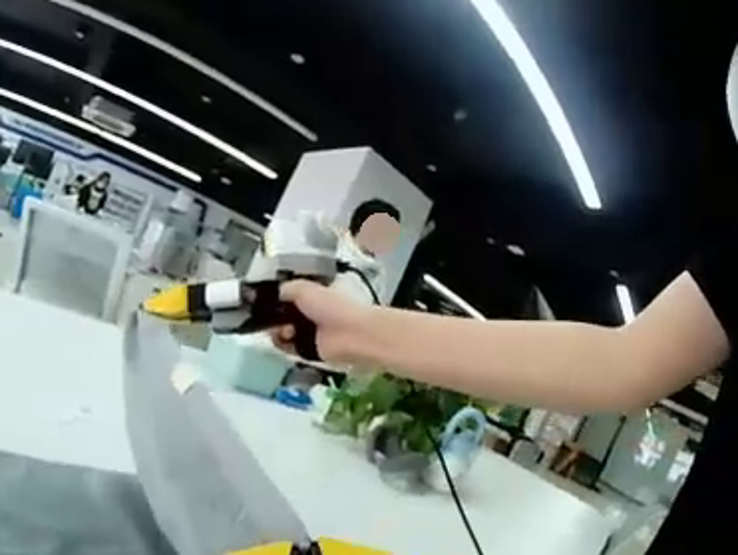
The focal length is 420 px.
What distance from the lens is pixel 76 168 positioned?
5.096m

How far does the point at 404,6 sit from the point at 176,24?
2100mm

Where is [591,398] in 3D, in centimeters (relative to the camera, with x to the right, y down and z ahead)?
(19.1, 9.3, 30.9)

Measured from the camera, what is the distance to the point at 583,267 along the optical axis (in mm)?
4307

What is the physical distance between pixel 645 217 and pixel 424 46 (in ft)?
7.182

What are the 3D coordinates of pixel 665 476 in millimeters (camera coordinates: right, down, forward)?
(4858, 2808, 4913)

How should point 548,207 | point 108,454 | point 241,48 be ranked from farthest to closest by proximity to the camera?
1. point 548,207
2. point 241,48
3. point 108,454

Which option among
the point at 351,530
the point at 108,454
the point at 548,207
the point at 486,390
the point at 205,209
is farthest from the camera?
the point at 205,209

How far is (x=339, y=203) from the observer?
12.664ft

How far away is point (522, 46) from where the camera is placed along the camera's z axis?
171.0cm

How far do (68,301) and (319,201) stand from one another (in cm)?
310.4

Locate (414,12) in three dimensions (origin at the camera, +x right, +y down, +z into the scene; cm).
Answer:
(33.3, -169.0, 228.5)

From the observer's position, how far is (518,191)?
12.187 ft

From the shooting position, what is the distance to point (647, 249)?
3.330 metres

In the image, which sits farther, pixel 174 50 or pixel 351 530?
pixel 174 50

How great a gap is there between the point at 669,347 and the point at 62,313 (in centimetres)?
118.8

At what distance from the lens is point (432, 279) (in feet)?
17.356

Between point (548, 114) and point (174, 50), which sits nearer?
point (548, 114)

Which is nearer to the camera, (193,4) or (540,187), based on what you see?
(193,4)

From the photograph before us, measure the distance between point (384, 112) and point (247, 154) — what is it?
2635 mm

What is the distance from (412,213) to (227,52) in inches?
95.75

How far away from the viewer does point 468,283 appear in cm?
542.0

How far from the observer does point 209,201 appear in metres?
6.268
